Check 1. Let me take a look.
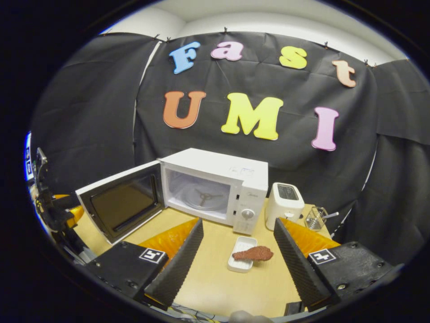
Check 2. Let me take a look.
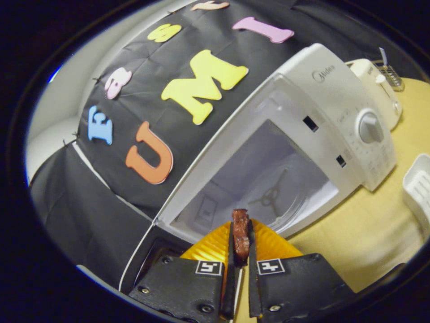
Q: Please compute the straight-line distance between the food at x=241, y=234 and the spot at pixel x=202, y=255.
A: 3.8cm
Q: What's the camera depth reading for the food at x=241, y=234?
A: 9.8cm
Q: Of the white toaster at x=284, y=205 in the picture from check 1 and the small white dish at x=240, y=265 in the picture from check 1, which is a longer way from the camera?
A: The white toaster
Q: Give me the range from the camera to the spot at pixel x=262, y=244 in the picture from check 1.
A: 41.2cm
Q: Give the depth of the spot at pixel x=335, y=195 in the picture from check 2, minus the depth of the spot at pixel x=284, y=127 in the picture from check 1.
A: -59.3cm
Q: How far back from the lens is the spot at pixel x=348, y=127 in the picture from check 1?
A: 57.4cm
